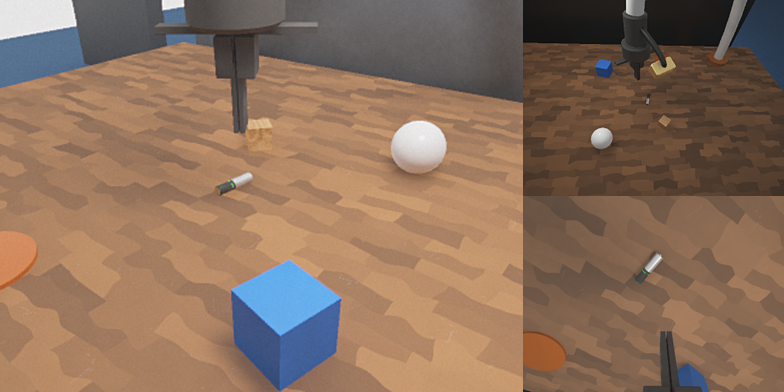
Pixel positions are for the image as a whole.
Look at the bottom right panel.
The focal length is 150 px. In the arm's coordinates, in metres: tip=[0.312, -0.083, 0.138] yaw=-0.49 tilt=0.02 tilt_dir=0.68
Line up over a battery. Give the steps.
Battery: pixel (648, 268)
Where the gripper would land: (661, 297)
Offset right in the image ≈ -0.016 m
Offset up in the image ≈ 0.043 m
Image right, in the arm's axes = (cos(yaw), sin(yaw)) = (cos(-0.49), sin(-0.49)) = (0.882, -0.471)
Image up, in the arm's axes = (-sin(yaw), cos(yaw)) = (0.471, 0.882)
Move = offset right × image right + offset up × image up = -0.016 × (0.882, -0.471) + 0.043 × (0.471, 0.882) = (0.006, 0.045) m
New position = tip + move = (0.312, -0.083) + (0.006, 0.045) = (0.318, -0.038) m
Distance to move = √(0.006² + 0.045²) = 0.045 m
Lined up before moving (within 0.02 m)? 0.045 ≥ 0.02, so no
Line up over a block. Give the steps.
Block: pixel (691, 377)
Where the gripper would land: (661, 297)
Offset right in the image ≈ 0.051 m
Offset up in the image ≈ -0.134 m
Image right, in the arm's axes = (cos(yaw), sin(yaw)) = (cos(-0.49), sin(-0.49)) = (0.882, -0.471)
Image up, in the arm's axes = (-sin(yaw), cos(yaw)) = (0.471, 0.882)
Move = offset right × image right + offset up × image up = 0.051 × (0.882, -0.471) + (-0.134) × (0.471, 0.882) = (-0.018, -0.142) m
New position = tip + move = (0.312, -0.083) + (-0.018, -0.142) = (0.294, -0.225) m
Distance to move = √((-0.018)² + (-0.142)²) = 0.143 m
Lined up before moving (within 0.02 m)? 0.143 ≥ 0.02, so no
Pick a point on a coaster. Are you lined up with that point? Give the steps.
Coaster: pixel (542, 351)
Where the gripper would land: (661, 297)
Offset right in the image ≈ -0.197 m
Offset up in the image ≈ -0.102 m
Image right, in the arm's axes = (cos(yaw), sin(yaw)) = (cos(-0.49), sin(-0.49)) = (0.882, -0.471)
Image up, in the arm's axes = (-sin(yaw), cos(yaw)) = (0.471, 0.882)
Move = offset right × image right + offset up × image up = -0.197 × (0.882, -0.471) + (-0.102) × (0.471, 0.882) = (-0.222, 0.003) m
New position = tip + move = (0.312, -0.083) + (-0.222, 0.003) = (0.090, -0.080) m
Distance to move = √((-0.222)² + 0.003²) = 0.222 m
Lined up (within 0.02 m)? 0.222 ≥ 0.02, so no
